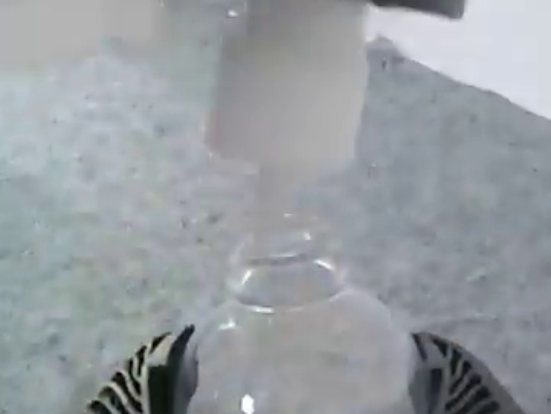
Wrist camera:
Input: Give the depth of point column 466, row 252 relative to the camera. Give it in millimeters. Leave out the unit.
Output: 391
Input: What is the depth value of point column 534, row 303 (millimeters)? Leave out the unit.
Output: 358
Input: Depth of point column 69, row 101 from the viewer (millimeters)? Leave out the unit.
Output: 528
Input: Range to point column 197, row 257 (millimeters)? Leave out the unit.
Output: 384
